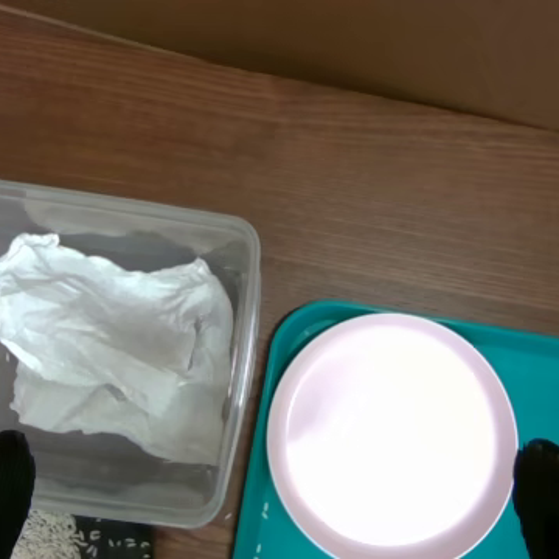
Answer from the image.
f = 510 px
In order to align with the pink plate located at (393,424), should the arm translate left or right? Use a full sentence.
In this image, the pink plate sits on the gripper's right.

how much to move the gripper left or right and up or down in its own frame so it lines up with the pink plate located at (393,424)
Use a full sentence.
The in-plane displacement from the gripper axis to the pink plate located at (393,424) amounts to 9.2 centimeters right and 20.2 centimeters down.

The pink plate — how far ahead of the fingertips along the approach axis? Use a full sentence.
The approach depth from the fingertips to the pink plate is about 23.4 centimeters.

